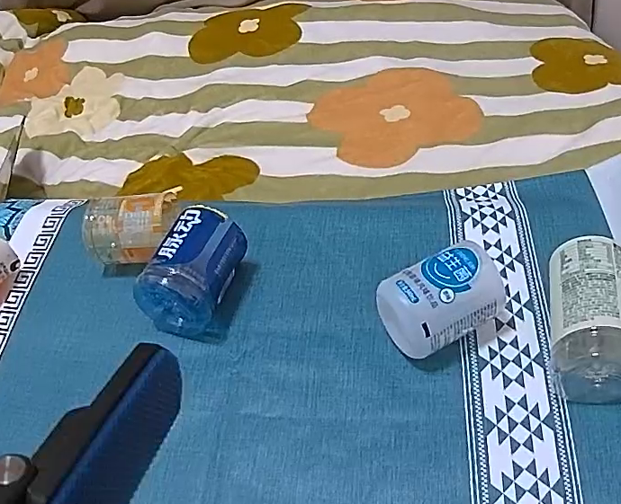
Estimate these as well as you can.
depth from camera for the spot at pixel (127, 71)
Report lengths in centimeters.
113.0
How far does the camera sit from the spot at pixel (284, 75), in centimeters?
101.8
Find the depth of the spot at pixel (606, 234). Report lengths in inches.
17.0
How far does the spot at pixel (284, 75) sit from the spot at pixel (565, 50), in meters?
0.563
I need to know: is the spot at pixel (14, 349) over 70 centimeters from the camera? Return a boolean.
False
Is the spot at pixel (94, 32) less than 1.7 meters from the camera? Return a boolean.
True
